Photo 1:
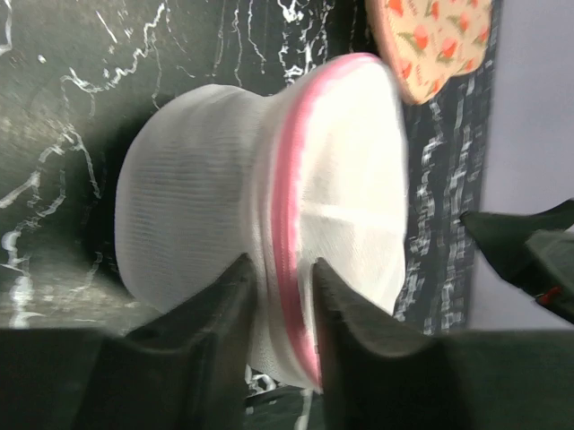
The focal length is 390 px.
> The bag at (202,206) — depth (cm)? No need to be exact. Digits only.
16
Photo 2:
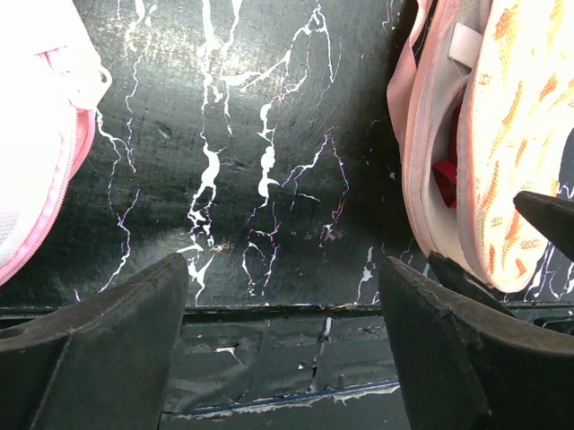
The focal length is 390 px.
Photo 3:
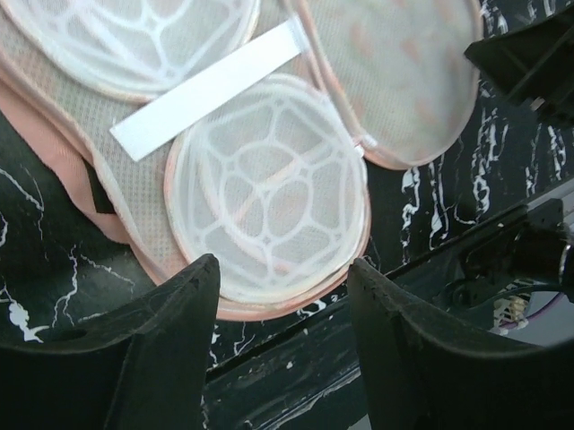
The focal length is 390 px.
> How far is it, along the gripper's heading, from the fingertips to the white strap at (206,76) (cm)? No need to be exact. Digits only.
13
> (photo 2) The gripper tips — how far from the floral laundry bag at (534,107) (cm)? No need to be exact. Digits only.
21
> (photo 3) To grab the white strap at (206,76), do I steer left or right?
left
